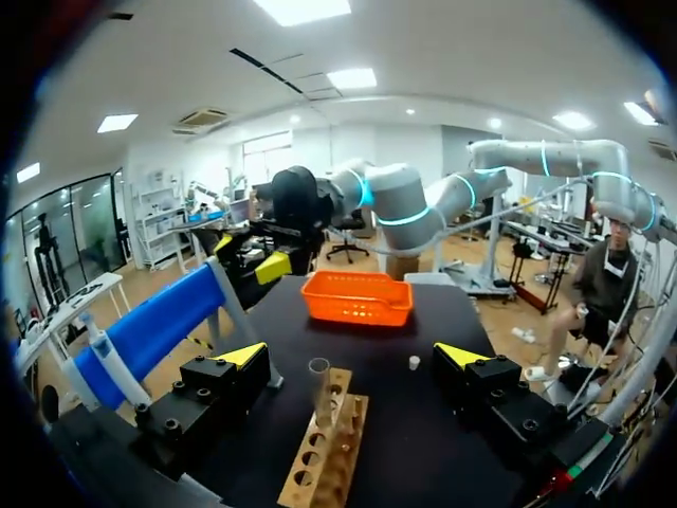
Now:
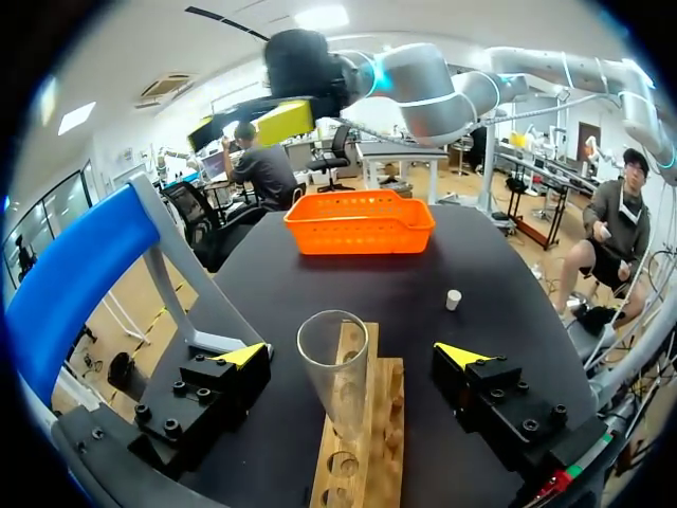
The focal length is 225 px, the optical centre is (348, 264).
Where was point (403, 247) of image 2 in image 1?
[387, 321]
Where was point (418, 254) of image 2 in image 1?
[398, 327]
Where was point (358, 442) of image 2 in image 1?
[327, 429]
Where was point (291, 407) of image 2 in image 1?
[291, 417]
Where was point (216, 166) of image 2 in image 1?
[241, 213]
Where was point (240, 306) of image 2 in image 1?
hidden
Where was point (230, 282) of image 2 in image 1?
[254, 329]
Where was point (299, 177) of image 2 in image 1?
hidden
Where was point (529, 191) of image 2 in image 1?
[535, 255]
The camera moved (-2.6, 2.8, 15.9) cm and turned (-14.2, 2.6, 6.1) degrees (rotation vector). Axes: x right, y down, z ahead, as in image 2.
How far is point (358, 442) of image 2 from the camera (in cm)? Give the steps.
In image 1: (327, 429)
Lens distortion: too large to triangulate
Depth by eye ~ 12.4 cm
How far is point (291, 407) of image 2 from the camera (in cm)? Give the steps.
In image 1: (291, 417)
Lens distortion: too large to triangulate
Depth by eye ~ 22.2 cm
